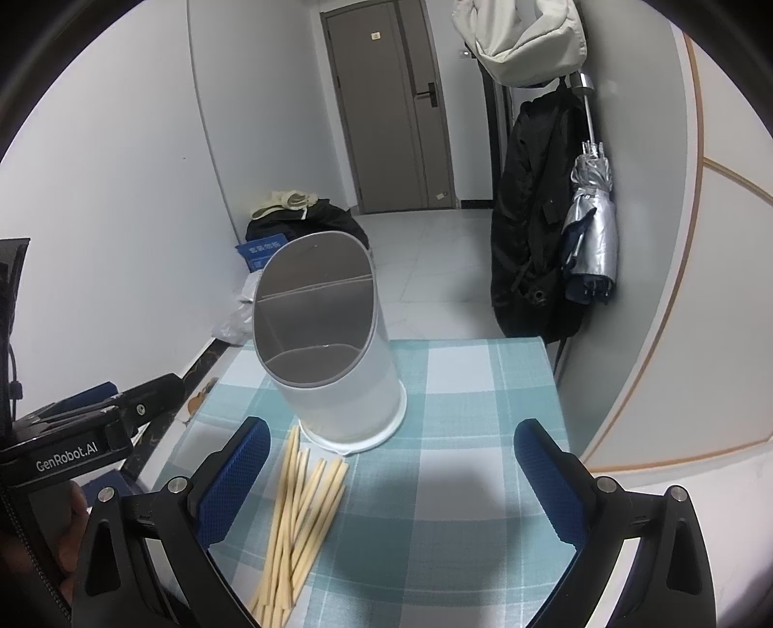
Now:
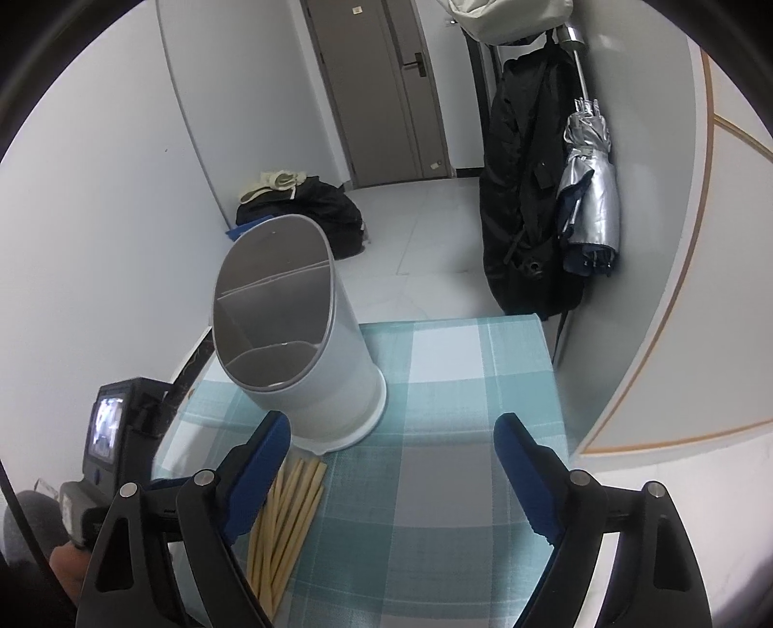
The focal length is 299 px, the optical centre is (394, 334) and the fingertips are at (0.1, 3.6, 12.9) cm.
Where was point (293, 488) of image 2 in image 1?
[316, 486]
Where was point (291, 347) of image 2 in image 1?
[332, 349]
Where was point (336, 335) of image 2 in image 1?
[375, 342]
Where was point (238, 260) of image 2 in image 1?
[279, 268]
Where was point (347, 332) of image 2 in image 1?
[380, 340]
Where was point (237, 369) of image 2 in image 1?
[276, 366]
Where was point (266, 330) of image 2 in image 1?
[301, 334]
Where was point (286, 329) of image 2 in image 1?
[322, 334]
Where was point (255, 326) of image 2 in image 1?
[290, 330]
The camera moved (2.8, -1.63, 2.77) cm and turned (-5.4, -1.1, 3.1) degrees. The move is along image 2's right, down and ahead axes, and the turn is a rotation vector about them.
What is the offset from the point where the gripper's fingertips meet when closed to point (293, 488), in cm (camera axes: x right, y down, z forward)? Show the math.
Same point in image 1: (316, 486)
Lens distortion: too large to triangulate
Depth by eye ~ 22.9 cm
Right of the camera ~ -8.9 cm
Down from the camera ~ 13.6 cm
From the fingertips = (right, down, depth) - fingertips = (-8.9, 13.6, 22.9) - (0.1, 3.6, 12.9) = (-9.0, 10.0, 10.0) cm
If I closed now, would that point be between the fingertips? no
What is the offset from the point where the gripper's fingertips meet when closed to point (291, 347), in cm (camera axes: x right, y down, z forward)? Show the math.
Same point in image 1: (332, 349)
Lens distortion: too large to triangulate
Depth by eye ~ 19.9 cm
Right of the camera ~ -7.2 cm
Down from the camera ~ 0.9 cm
From the fingertips = (right, down, depth) - fingertips = (-7.2, 0.9, 19.9) - (0.1, 3.6, 12.9) = (-7.3, -2.7, 7.0) cm
If I closed now, would that point be between the fingertips? no
